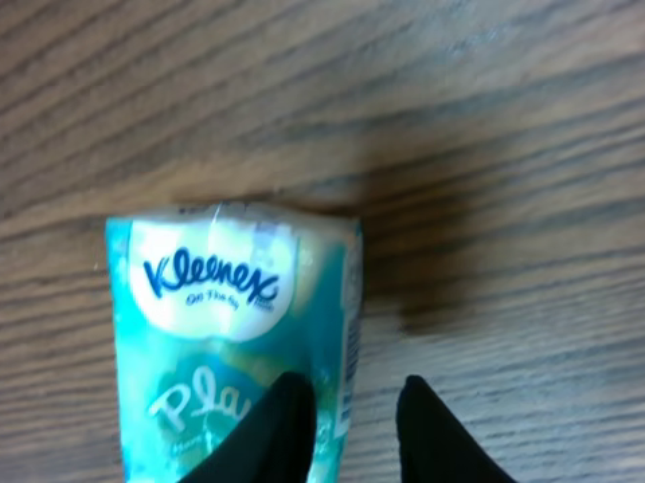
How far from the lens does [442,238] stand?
0.10 meters

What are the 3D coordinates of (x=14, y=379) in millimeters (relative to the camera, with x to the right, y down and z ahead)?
(-97, 43, 142)

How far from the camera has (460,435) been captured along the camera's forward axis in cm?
6.5

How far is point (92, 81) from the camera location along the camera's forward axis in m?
0.12

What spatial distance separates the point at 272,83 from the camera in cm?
10.5

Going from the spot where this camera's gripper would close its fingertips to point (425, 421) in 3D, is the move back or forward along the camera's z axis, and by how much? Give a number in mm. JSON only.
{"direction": "back", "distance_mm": 25}

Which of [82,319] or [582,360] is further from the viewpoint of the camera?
[82,319]

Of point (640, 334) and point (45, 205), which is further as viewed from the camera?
point (45, 205)

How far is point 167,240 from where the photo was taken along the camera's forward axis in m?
0.09

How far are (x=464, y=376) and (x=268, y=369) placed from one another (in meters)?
0.05

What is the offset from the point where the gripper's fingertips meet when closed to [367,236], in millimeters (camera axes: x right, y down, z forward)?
(6, -35, 13)

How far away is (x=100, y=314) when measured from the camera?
0.13m

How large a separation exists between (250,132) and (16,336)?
99mm

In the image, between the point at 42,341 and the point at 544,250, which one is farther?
the point at 42,341

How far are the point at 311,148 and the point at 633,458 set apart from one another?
11.4 centimetres

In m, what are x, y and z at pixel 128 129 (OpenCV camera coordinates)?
(-0.050, -0.029, 0.115)

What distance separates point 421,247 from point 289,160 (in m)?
0.04

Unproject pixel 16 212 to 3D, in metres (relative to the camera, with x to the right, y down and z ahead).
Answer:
(-0.086, -0.008, 0.128)

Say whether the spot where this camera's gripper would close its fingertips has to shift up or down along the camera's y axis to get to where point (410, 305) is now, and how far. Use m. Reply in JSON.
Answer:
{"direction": "up", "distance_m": 0.018}

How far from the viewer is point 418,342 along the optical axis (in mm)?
111

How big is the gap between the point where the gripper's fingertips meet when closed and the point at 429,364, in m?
0.03

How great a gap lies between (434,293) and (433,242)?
0.01 m

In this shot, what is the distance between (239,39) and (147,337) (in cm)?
7.1

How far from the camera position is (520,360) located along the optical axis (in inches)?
4.20

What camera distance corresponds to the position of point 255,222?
0.293ft
